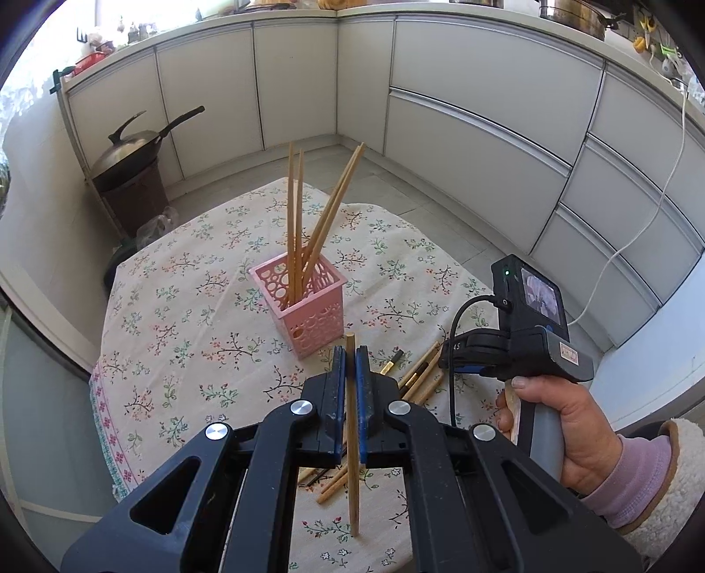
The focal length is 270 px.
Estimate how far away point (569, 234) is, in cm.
55.6
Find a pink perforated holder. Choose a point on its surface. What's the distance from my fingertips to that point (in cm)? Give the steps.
Where the fingertips would meet: pixel (352, 358), depth ≈ 13.1 cm
Pink perforated holder: pixel (312, 323), depth ≈ 28.2 cm
Ahead = object depth − fingertip depth = 28.2 − 13.1 = 15.1 cm
Right of the fingertips ≈ -4.2 cm
Down from the fingertips ≈ 0.2 cm
Total distance = √(ahead² + right² + down²) = √(15.1² + (-4.2)² + 0.2²) = 15.7 cm
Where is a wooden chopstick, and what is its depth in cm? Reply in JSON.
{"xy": [351, 362], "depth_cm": 11.3}
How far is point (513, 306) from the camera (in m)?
0.188
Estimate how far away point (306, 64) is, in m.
0.900
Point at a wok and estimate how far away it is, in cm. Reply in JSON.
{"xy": [138, 152], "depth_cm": 55.8}
